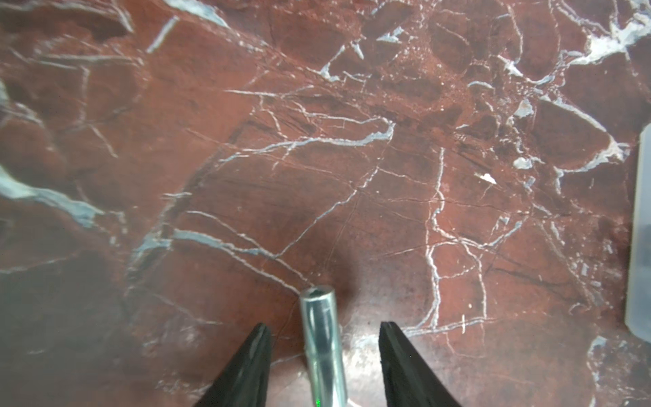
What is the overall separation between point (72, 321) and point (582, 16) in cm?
32.9

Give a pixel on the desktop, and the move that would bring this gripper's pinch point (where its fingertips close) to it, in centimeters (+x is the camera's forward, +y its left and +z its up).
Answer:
[211,158], offset (1.5, 5.5, 7.0)

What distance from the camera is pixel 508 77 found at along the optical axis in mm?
140

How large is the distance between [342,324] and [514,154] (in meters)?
0.138

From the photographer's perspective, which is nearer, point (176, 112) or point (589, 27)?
point (176, 112)

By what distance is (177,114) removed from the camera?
0.108 m

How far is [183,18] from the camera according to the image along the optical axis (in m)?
0.111

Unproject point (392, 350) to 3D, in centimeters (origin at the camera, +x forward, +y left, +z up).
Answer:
(7.7, -2.3, -4.7)

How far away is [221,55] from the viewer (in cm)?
11.3

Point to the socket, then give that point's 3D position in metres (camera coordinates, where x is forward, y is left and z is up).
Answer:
[322, 345], at (0.100, 0.001, -0.059)

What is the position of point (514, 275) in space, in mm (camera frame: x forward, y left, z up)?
(134, -112, -41)

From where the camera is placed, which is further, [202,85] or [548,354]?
[548,354]

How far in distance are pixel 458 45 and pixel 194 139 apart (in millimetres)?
156

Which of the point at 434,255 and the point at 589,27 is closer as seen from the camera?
the point at 434,255

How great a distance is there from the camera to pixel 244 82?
0.374 ft

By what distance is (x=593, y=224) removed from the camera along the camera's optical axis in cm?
14.6

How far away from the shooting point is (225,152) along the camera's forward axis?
0.111 metres

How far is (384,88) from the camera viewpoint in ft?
0.413

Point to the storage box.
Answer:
[641,229]

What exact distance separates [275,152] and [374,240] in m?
0.067
